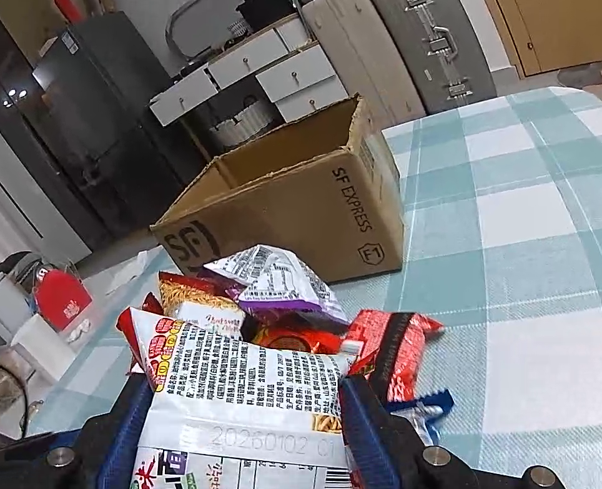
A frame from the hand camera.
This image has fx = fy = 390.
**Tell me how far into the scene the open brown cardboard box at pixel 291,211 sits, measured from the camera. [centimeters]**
31.0

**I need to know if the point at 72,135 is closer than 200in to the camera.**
yes

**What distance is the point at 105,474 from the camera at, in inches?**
2.3

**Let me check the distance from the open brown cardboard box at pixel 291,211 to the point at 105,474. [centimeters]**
26.3

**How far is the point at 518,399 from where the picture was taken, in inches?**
6.9

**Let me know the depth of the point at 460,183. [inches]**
15.2

